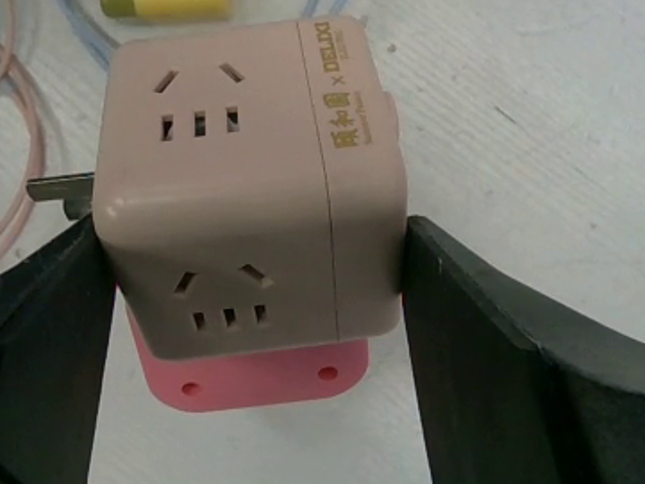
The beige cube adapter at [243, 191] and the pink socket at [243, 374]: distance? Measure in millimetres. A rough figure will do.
72mm.
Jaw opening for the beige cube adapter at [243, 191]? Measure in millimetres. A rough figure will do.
56mm.
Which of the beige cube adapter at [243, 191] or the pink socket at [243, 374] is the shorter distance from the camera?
The beige cube adapter.
